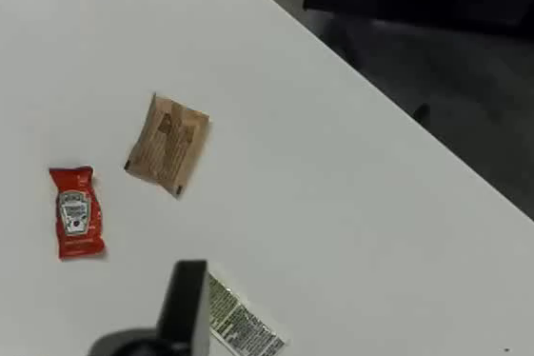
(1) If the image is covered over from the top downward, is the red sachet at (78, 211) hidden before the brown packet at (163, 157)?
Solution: no
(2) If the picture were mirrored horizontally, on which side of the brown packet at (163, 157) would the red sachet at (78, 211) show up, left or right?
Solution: right
